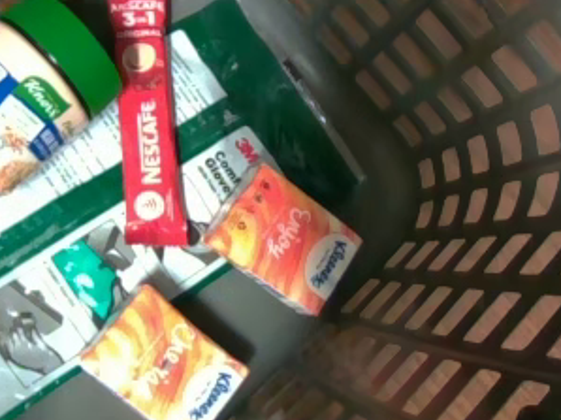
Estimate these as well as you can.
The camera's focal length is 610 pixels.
<question>How wide does the orange packet located at 153,360 measure? (Unit: mm) Digits only.</question>
<answer>49</answer>
<question>I want to know how far the red coffee stick is from the camera. (Unit: mm) Digits only.</question>
<answer>326</answer>
<question>Whats the length of the orange packet located at 153,360
(Unit: mm) Digits only.</question>
<answer>72</answer>
<question>Give me the range from the camera to the orange packet located at 153,360. (Unit: mm) Digits only.</question>
<answer>305</answer>
